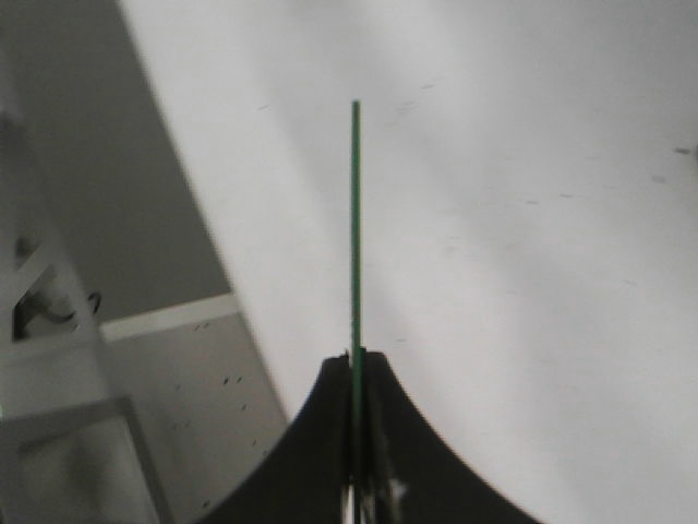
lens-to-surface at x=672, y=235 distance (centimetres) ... 22.7
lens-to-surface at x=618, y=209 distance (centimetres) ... 23.6
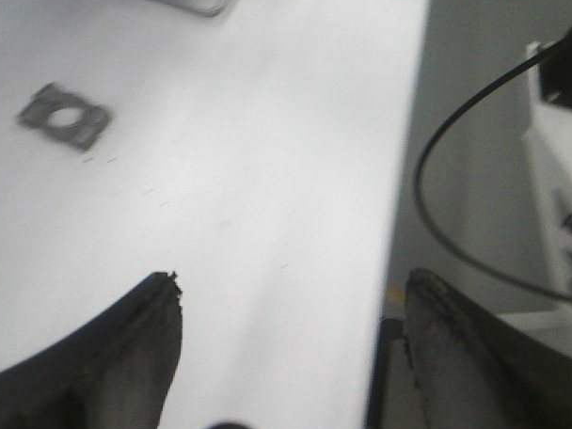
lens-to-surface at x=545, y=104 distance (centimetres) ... 40.7
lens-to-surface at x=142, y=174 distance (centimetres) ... 32.1
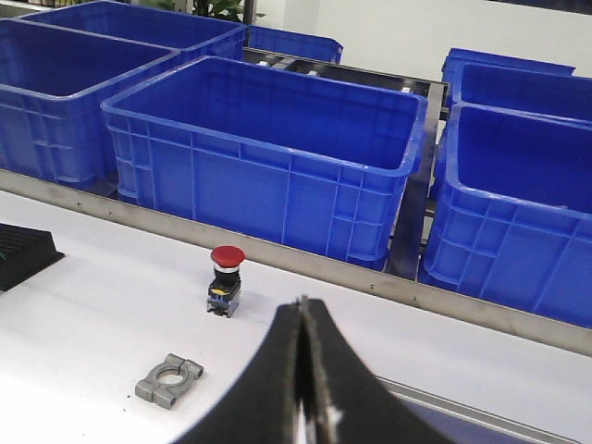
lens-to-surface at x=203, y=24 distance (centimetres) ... 118.3
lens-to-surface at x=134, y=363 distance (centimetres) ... 45.4
